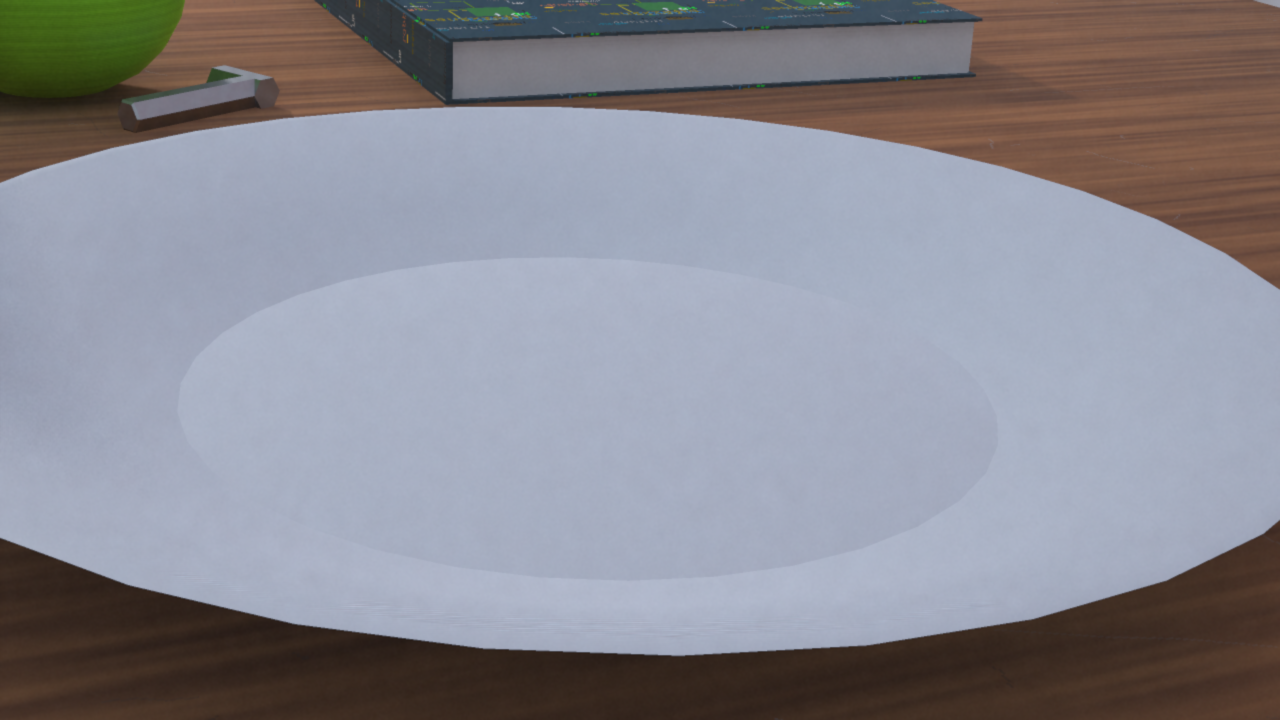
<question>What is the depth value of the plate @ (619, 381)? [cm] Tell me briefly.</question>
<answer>Looks like 30.8 centimeters.</answer>
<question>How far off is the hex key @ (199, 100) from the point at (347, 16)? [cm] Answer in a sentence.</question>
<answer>I get 12.6 centimeters.</answer>
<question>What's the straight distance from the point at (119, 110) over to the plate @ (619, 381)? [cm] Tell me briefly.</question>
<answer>Close to 20.4 centimeters.</answer>
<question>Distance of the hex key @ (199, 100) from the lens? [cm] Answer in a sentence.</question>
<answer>The depth is 46.6 centimeters.</answer>
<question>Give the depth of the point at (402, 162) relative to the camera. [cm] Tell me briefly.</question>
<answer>Estimated at 38.4 centimeters.</answer>
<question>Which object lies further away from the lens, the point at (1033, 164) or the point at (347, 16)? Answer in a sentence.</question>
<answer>I'd go with the point at (347, 16).</answer>
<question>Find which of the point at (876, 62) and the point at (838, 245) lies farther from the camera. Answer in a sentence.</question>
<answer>The more distant is the point at (876, 62).</answer>
